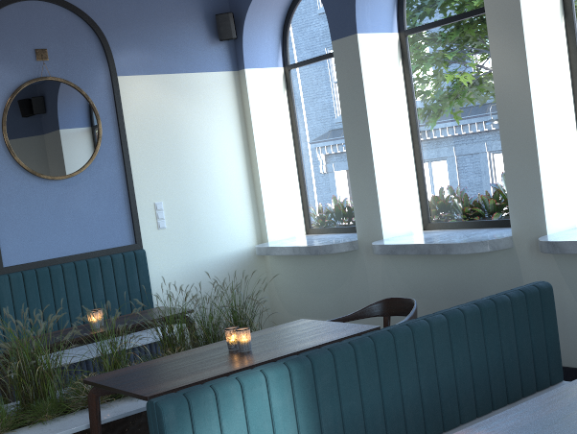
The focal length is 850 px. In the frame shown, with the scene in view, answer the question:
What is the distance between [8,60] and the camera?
689 centimetres

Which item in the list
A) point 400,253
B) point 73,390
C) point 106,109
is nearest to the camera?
point 73,390

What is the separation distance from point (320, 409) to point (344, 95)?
4.24 m

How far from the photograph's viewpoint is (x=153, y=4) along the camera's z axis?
7.72 m

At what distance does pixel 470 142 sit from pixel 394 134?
0.66 metres

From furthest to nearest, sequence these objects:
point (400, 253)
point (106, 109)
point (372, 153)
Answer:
point (106, 109), point (372, 153), point (400, 253)

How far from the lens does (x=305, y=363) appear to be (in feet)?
10.6

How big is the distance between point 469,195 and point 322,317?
5.98 ft

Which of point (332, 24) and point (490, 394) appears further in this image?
point (332, 24)

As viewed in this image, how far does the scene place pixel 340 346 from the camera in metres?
3.36

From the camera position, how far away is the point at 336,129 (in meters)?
7.98

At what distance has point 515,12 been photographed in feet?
18.6

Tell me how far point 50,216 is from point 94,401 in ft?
10.0

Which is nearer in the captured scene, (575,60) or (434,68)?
(575,60)

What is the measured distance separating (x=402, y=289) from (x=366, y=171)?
101cm

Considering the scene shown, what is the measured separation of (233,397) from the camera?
301 cm

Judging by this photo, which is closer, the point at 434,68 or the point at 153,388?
the point at 153,388

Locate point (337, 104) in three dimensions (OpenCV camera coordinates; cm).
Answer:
(46, -105, 793)

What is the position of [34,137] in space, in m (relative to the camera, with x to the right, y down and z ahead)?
(-2.08, -0.65, 6.98)

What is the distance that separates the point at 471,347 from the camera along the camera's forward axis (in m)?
3.78

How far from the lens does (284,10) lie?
27.1ft

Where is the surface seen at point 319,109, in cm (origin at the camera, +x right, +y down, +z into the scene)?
(30, -102, 814)

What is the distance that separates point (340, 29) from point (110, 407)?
372 cm
